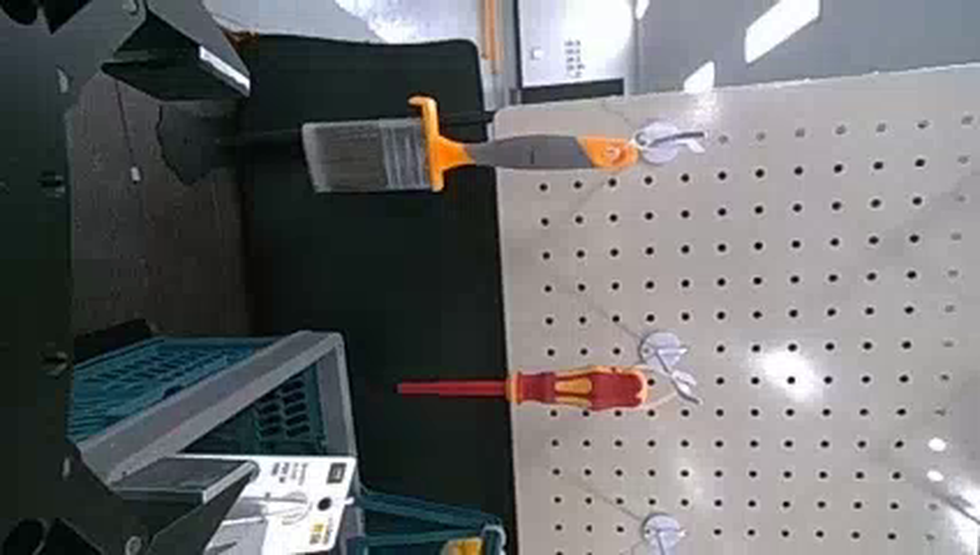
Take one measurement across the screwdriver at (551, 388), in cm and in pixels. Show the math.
True size: about 18.7 cm
Edges: (398, 388), (648, 388)
Apparent size = 648 - 398 = 250 px
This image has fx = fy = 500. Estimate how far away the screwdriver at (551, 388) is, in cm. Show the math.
Depth = focal length * true size / apparent size = 500 * 18.7 / 250 = 37.4 cm
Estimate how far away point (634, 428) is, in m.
0.451
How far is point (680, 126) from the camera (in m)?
0.402
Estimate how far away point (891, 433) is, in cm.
42.0
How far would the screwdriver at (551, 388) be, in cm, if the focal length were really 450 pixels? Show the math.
Depth = focal length * true size / apparent size = 450 * 18.7 / 250 = 33.7 cm
